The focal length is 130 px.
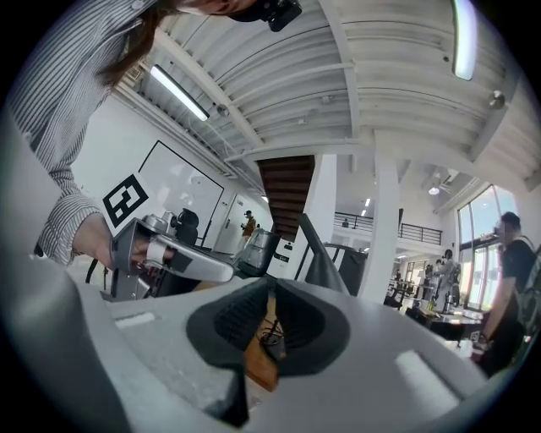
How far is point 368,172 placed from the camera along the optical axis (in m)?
5.249

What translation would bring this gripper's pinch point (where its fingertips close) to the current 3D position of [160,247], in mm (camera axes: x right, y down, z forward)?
(-130, -14, 20)

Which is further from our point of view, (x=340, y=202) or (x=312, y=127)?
(x=340, y=202)

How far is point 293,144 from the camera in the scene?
185.7 cm

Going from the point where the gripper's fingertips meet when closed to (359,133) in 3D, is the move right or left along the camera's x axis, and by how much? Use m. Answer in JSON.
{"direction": "right", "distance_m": 1.147}

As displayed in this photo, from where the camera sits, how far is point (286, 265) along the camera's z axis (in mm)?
2151

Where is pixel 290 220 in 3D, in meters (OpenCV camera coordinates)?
(0.490, 0.118, 3.243)

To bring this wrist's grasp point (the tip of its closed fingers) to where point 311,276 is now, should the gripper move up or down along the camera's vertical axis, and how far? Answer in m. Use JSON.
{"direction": "down", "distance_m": 0.137}

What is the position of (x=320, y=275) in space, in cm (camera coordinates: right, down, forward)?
(14.5, 17.5, 34.2)

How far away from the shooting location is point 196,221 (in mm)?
1253

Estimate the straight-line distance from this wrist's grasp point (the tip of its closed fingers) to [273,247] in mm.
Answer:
2719

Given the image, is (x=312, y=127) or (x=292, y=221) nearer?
(x=312, y=127)

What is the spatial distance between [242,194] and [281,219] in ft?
5.709

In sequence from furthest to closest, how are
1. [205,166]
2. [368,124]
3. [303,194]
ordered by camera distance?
[205,166] > [303,194] > [368,124]

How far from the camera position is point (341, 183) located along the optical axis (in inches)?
248.29

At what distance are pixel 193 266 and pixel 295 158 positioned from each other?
2490 mm

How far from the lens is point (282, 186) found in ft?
9.152

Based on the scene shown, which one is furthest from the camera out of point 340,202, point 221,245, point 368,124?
point 340,202

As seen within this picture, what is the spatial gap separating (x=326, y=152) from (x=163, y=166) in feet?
7.500

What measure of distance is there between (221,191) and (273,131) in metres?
1.377

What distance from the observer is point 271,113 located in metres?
1.657

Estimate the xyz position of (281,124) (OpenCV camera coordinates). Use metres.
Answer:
(0.159, -1.478, 1.815)

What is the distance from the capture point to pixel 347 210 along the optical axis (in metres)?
7.343

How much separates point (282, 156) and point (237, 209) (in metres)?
2.561

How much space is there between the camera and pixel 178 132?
2.082 m

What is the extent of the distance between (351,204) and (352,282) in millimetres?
7216

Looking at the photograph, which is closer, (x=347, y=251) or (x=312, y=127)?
(x=347, y=251)
